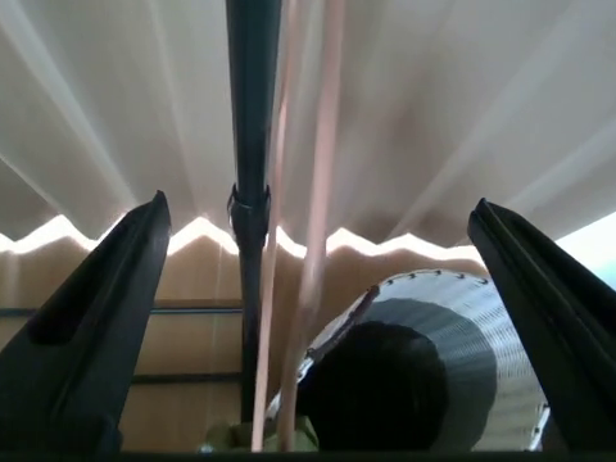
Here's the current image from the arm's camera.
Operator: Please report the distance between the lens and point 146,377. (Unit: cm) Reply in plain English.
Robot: Approximately 91.4 centimeters.
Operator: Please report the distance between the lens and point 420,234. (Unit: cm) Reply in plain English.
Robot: Approximately 106.8 centimeters.
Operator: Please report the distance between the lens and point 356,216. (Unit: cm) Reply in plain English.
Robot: Approximately 103.6 centimeters.
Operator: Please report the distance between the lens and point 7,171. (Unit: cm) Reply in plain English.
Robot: Approximately 75.1 centimeters.
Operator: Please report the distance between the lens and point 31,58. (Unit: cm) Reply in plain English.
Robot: Approximately 51.9 centimeters.
